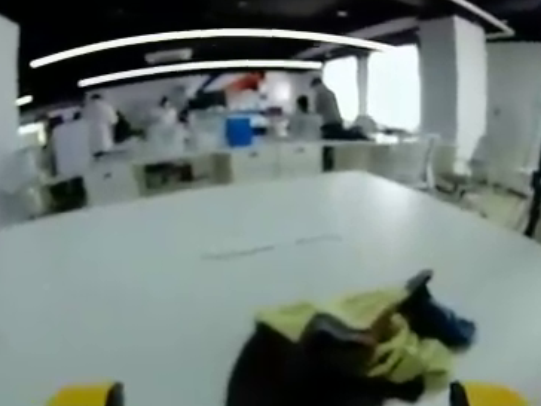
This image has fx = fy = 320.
Operator: Any idea how far the spot at (238, 43) is from the spot at (234, 320)?
1. 15 ft
2. 21 ft
3. 31 ft
Robot: 2. 21 ft
Operator: Okay, the spot at (133, 167) versus the spot at (344, 353): which one's closer to the camera?
1. the spot at (133, 167)
2. the spot at (344, 353)
Robot: 2. the spot at (344, 353)
Operator: Depth of the spot at (512, 200) from the viewer?
1. 6 ft
2. 12 ft
3. 3 ft
Robot: 2. 12 ft
